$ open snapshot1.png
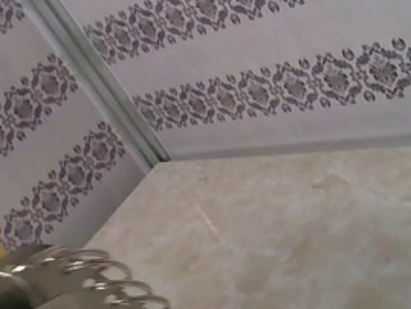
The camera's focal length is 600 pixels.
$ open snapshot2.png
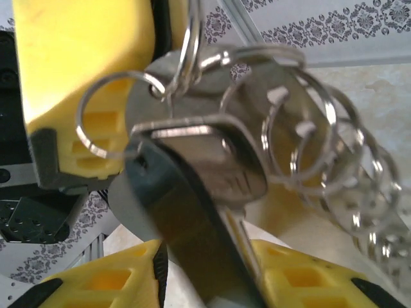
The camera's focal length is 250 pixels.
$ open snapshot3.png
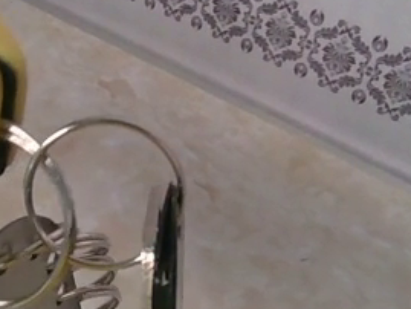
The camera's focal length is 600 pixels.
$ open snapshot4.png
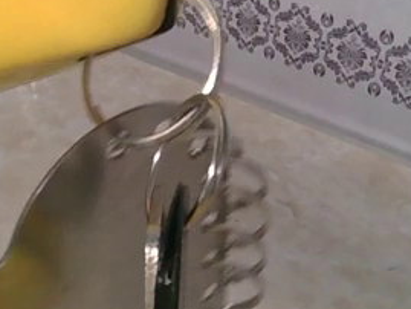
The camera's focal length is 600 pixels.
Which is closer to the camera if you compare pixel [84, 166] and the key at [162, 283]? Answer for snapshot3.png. key at [162, 283]
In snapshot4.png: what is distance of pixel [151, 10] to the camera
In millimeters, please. 82
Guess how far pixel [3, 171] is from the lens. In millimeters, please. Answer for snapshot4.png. 562
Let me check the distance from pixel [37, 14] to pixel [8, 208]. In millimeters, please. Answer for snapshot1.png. 293
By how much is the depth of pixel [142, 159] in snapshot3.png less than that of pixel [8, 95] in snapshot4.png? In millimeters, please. 140
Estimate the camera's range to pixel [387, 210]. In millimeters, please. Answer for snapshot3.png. 520
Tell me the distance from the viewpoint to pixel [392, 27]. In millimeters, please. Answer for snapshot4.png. 563
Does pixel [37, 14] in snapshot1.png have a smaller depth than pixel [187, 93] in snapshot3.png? no
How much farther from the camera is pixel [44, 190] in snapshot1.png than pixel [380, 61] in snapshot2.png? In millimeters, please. 403
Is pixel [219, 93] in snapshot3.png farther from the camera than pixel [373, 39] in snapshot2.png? yes
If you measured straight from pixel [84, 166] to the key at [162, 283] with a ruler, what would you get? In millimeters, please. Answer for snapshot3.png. 459
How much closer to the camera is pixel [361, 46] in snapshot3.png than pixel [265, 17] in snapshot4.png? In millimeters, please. 102
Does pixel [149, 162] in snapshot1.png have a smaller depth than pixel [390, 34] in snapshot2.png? no
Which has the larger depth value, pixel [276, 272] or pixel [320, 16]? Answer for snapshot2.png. pixel [320, 16]
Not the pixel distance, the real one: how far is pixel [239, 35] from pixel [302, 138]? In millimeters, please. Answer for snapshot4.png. 142
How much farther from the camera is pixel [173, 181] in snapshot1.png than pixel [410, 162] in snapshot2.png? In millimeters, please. 577
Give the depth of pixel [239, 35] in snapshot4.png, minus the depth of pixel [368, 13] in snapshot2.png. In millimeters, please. 211
